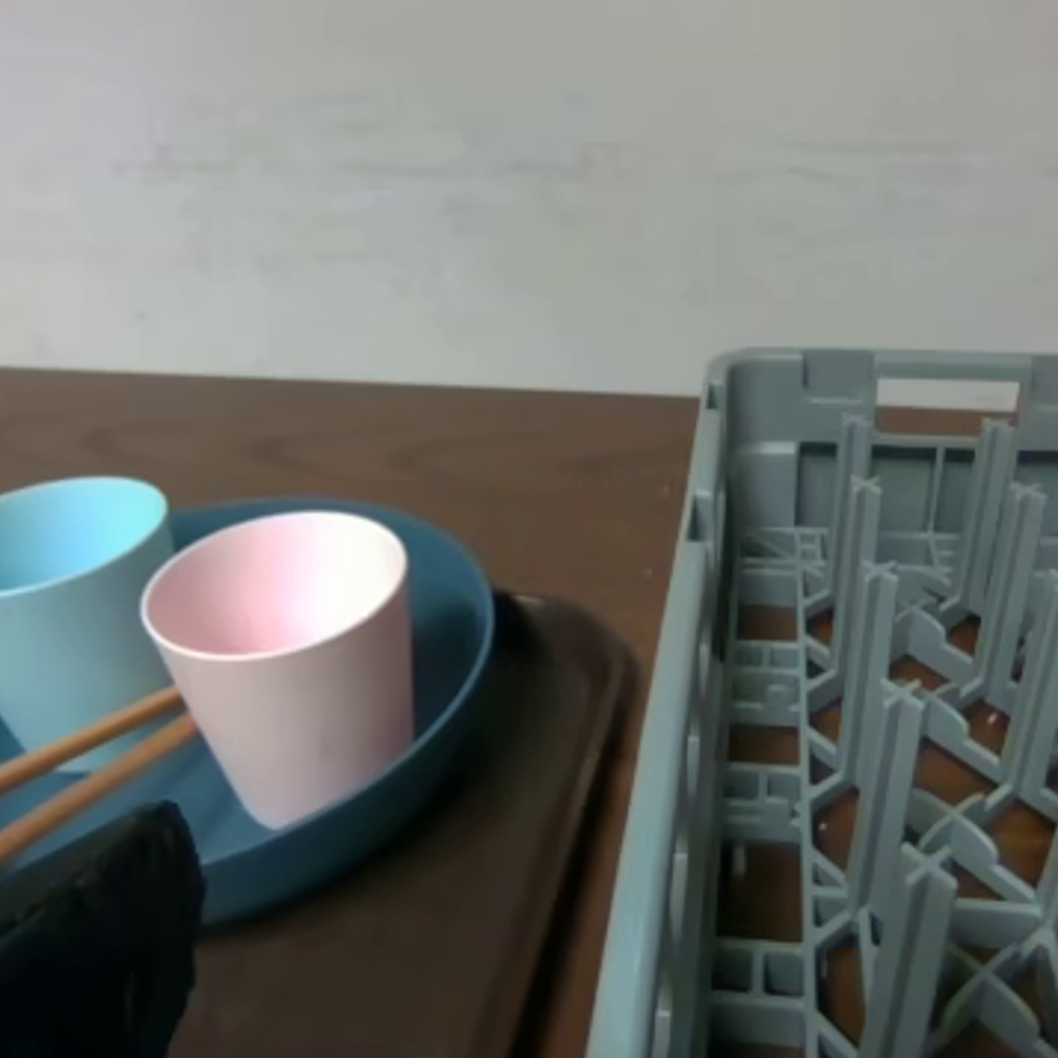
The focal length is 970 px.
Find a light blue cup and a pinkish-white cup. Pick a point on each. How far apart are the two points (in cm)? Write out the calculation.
Light blue cup: pixel (63, 647), depth ≈ 29.1 cm
Pinkish-white cup: pixel (274, 609), depth ≈ 31.5 cm
Difference across the image ≈ 5.6 cm
Depth difference = 31.5 − 29.1 = 2.4 cm
Distance = √(difference across the image² + depth difference²) = √(5.6² + 2.4²) = 6.1 cm
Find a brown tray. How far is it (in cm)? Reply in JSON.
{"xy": [377, 976], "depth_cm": 26.9}
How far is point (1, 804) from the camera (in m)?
0.305
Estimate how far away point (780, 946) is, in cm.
25.8
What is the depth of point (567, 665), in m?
0.382
